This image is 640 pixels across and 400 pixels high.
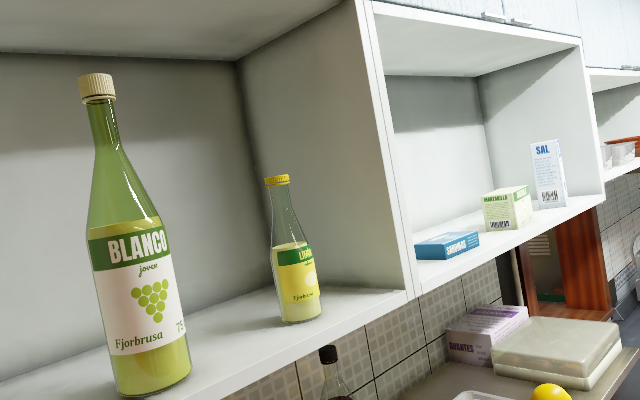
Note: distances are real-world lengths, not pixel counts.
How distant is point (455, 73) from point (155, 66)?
0.847 meters

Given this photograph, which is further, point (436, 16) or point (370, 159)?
point (436, 16)

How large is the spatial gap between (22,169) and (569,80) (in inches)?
48.77

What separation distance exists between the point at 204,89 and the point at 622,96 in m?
1.733

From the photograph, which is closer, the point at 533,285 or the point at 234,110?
the point at 234,110

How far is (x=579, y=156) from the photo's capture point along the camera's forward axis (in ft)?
4.158

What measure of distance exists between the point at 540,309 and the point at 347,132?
187.6 centimetres

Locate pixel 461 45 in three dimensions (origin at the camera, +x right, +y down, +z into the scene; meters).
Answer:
(0.286, -0.313, 0.979)

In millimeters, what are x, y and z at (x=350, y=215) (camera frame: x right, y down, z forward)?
(45, 23, 717)

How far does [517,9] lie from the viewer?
98.7 cm

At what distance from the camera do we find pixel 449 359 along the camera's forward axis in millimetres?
1246

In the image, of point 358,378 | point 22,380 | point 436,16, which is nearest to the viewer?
point 22,380

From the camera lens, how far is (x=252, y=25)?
2.266 ft

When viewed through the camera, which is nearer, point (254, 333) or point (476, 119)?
point (254, 333)

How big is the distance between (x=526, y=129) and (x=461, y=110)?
0.188 m

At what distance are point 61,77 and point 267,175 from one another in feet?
1.128

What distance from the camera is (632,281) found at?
2.320 meters

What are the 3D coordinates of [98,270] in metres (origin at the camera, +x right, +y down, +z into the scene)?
(-0.207, 0.066, 0.452)

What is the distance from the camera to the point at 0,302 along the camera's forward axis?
0.592 metres

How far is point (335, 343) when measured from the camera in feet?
3.223

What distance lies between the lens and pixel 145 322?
45.2 cm

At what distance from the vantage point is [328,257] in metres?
0.767

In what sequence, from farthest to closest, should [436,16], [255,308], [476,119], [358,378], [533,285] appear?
[533,285]
[476,119]
[358,378]
[436,16]
[255,308]
